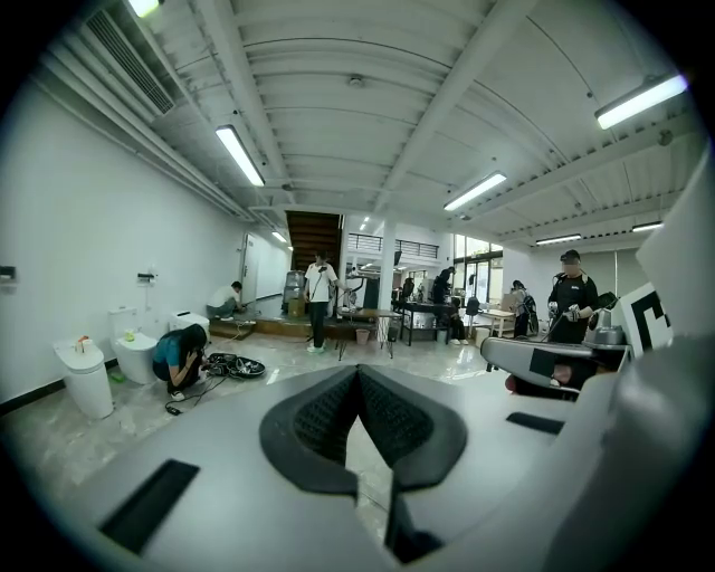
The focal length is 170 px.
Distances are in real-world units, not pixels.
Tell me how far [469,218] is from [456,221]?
0.593 metres

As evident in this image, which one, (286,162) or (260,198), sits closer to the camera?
(286,162)

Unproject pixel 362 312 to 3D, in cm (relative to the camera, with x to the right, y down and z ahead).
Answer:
(11.5, 48.2, 261.1)

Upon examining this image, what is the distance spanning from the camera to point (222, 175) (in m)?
2.052

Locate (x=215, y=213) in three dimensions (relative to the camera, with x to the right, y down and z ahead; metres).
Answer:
(-2.687, -1.299, 2.577)

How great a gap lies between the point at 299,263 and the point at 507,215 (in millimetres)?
4689

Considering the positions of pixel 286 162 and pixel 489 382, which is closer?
pixel 489 382

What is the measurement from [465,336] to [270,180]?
471.5 cm

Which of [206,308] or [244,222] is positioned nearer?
[206,308]

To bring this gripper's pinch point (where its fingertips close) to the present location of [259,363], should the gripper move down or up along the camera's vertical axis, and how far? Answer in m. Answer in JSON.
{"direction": "down", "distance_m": 0.922}

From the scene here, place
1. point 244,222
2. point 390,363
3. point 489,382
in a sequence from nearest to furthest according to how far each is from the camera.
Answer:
point 489,382, point 390,363, point 244,222

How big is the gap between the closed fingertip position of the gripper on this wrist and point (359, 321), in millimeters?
3570

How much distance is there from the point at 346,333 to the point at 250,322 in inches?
74.59

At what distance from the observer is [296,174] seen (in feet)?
7.478

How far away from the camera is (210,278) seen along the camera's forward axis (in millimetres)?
2725

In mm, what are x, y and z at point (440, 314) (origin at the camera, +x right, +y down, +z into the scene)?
(1847, 715, 3393)

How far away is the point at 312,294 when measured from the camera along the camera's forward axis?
8.343ft

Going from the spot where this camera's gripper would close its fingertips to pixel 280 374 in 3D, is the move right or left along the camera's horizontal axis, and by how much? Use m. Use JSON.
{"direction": "left", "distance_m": 0.888}

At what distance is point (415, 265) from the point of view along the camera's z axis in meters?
4.490

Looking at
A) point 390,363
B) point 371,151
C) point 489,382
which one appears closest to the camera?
point 489,382

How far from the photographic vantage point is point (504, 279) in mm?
3776

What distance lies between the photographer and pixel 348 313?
2427 mm

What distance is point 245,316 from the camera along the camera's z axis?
10.126ft

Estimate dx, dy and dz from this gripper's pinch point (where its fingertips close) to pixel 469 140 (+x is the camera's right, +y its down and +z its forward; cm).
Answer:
(122.7, -157.9, 118.4)

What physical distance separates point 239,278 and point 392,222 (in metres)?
3.916

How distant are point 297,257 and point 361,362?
2.857m

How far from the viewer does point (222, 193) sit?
7.132 ft
